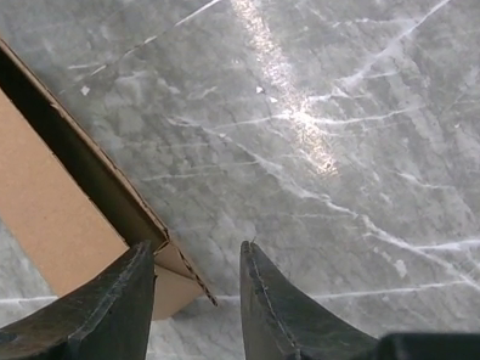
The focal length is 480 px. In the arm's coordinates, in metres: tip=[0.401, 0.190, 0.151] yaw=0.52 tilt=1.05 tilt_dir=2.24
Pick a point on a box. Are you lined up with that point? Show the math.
Box: at (72, 209)
Spot straight below the gripper: (266, 261)
Offset right in the image ≈ -0.048 m
Offset up in the image ≈ 0.016 m
Image right, in the arm's axes = (cos(yaw), sin(yaw)) = (cos(0.52), sin(0.52)) = (0.868, 0.497)
Image up, in the arm's axes = (-sin(yaw), cos(yaw)) = (-0.497, 0.868)
Move = offset right × image right + offset up × image up = -0.048 × (0.868, 0.497) + 0.016 × (-0.497, 0.868) = (-0.050, -0.010) m
Target = tip + move = (0.401, 0.190) + (-0.050, -0.010) = (0.351, 0.180) m
Length of the move = √((-0.050)² + (-0.010)²) = 0.051 m
Lined up (within 0.02 m)? 0.051 ≥ 0.02, so no
